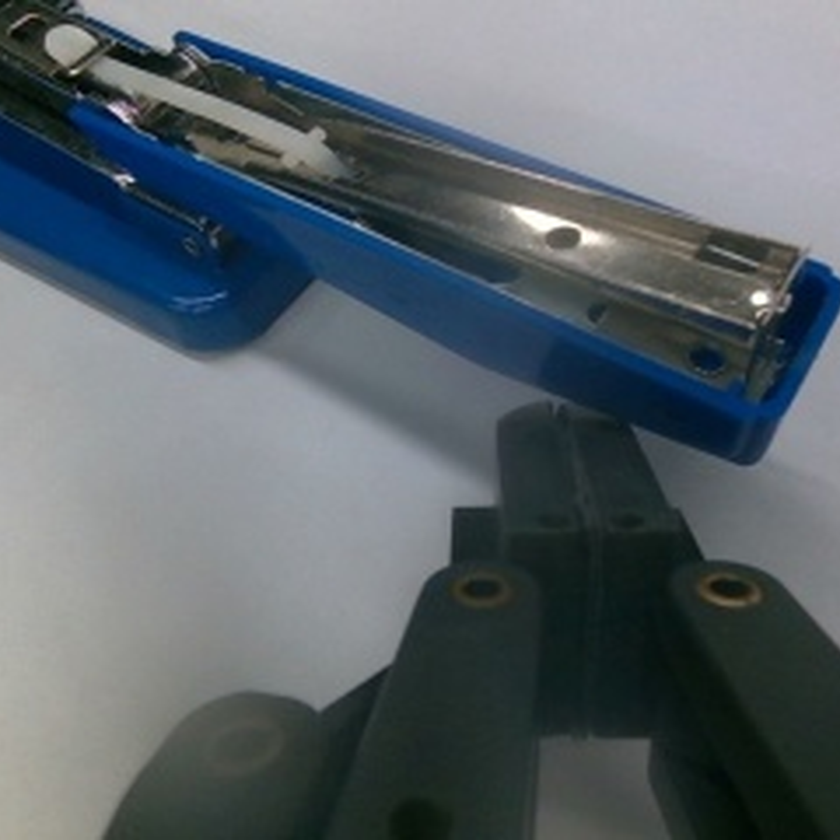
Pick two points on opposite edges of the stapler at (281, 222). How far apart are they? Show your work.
Actual size ≈ 4.4 cm
Opposite edges: (240, 343), (330, 85)
Size in pixels = √((330 − 240)² + (343 − 85)²) = 273 px
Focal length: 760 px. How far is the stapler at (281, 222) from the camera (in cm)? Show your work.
Depth = focal length × actual size / size in pixels = 760 × 4.4 / 273 = 12.2 cm
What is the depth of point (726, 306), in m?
0.084
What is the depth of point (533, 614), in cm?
6.3
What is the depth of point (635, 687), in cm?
7.4
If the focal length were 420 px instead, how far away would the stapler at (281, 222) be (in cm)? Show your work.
Depth = focal length × actual size / size in pixels = 420 × 4.4 / 273 = 6.8 cm
